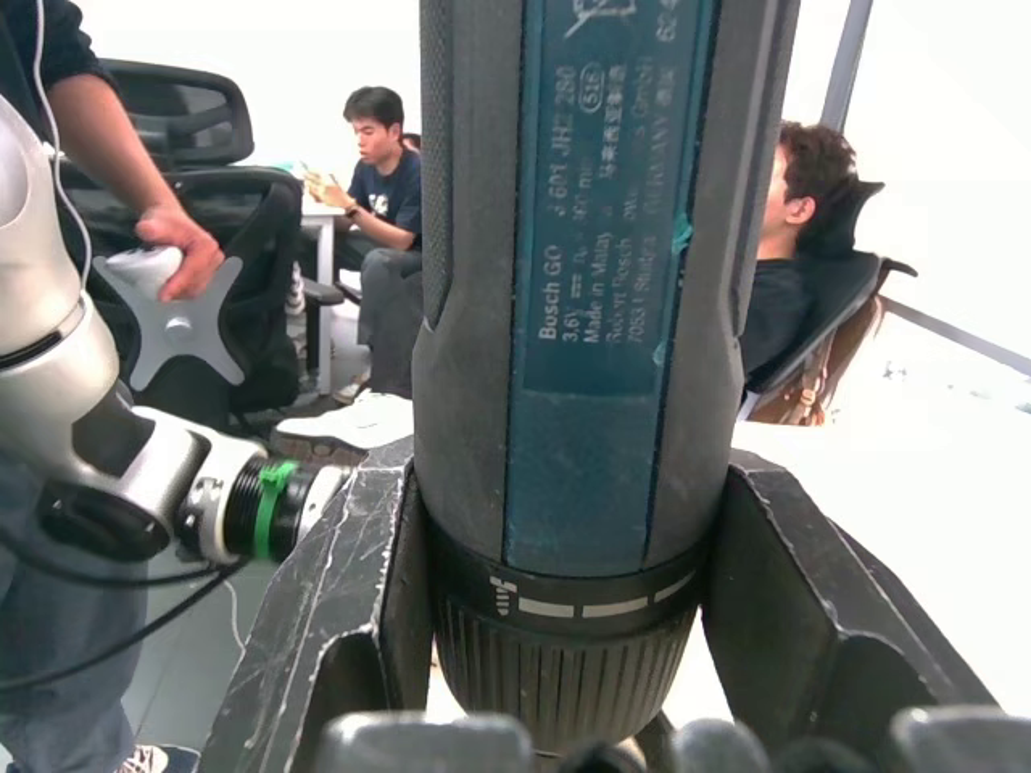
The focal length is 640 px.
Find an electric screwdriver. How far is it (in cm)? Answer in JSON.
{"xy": [600, 132], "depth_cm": 5.6}
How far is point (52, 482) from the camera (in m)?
0.30
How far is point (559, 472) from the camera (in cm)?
6.5
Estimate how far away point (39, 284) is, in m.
0.27
